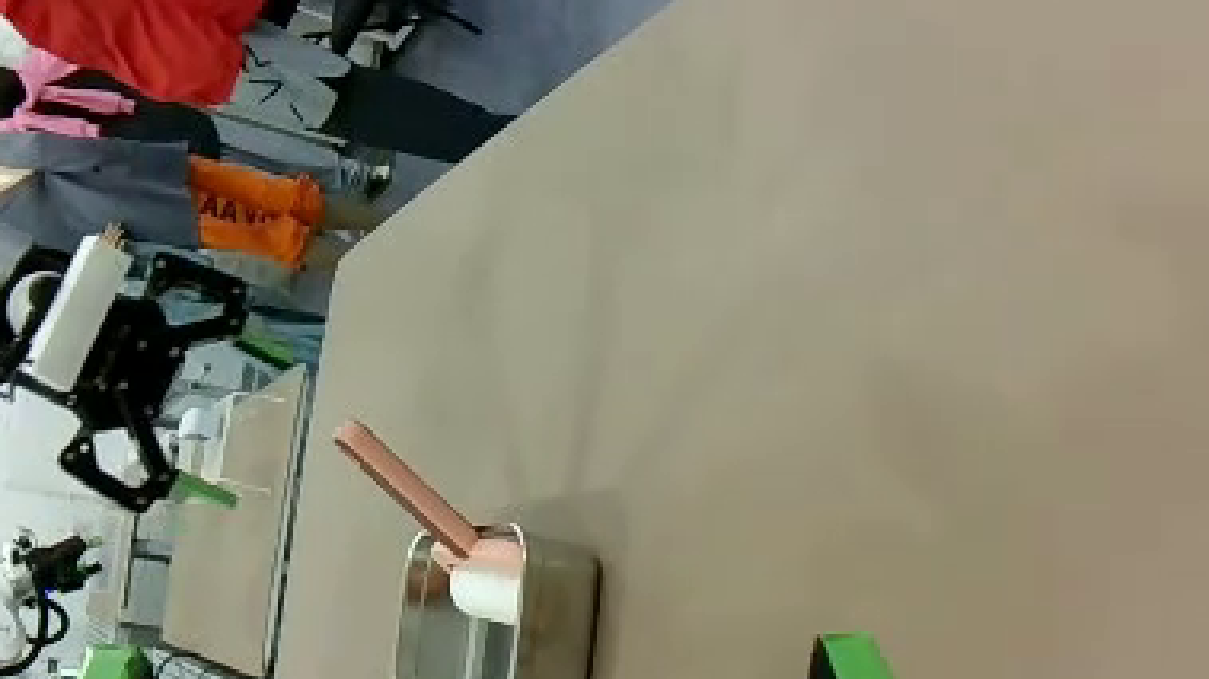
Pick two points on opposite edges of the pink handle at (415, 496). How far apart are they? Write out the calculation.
Real size ≈ 10.2 cm
Edges: (343, 429), (469, 546)
Size in the image = √((469 − 343)² + (546 − 429)²) = 172 px
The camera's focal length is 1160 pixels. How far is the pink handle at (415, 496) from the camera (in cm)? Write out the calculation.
Depth = focal length × real size ÷ size in the image = 1160 × 10.2 ÷ 172 = 68.8 cm
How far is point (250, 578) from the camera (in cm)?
221.6
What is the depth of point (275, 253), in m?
3.54
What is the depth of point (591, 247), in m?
0.76
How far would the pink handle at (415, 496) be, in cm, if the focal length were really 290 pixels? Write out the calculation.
Depth = focal length × real size ÷ size in the image = 290 × 10.2 ÷ 172 = 17.2 cm
